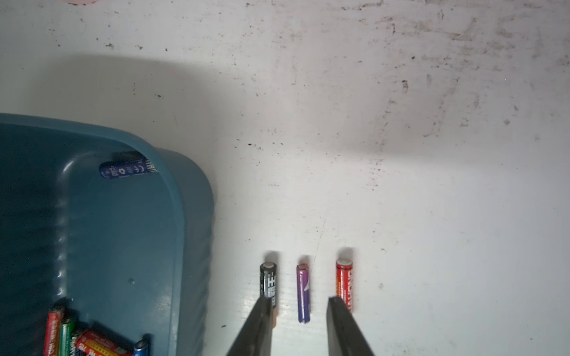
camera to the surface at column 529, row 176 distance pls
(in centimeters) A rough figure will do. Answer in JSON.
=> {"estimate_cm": 16}
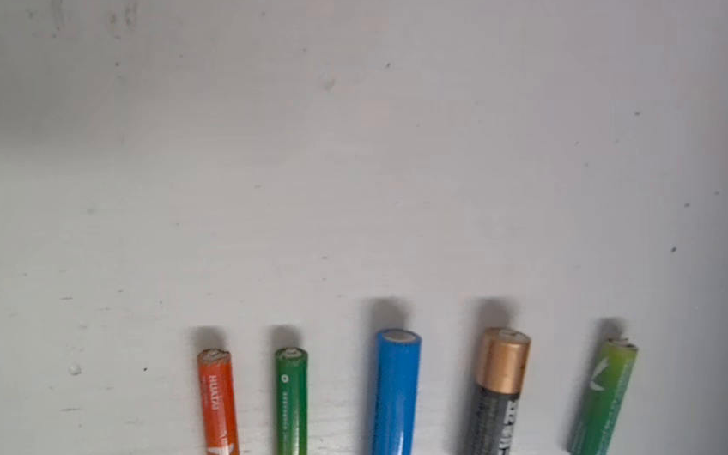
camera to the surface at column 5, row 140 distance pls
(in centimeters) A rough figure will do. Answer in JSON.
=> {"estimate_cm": 14}
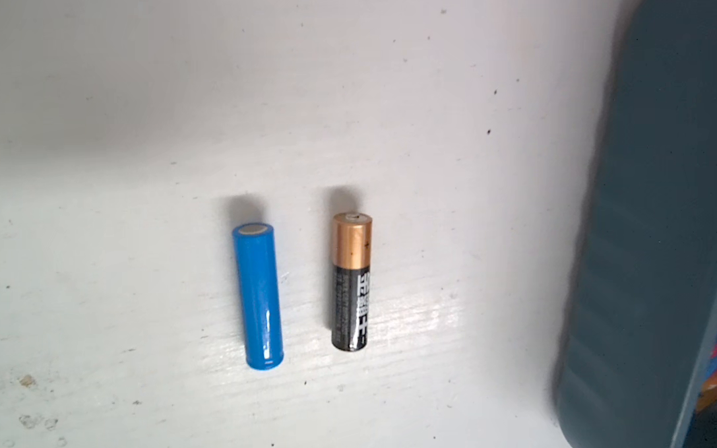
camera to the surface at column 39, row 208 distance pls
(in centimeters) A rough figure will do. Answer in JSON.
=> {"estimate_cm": 13}
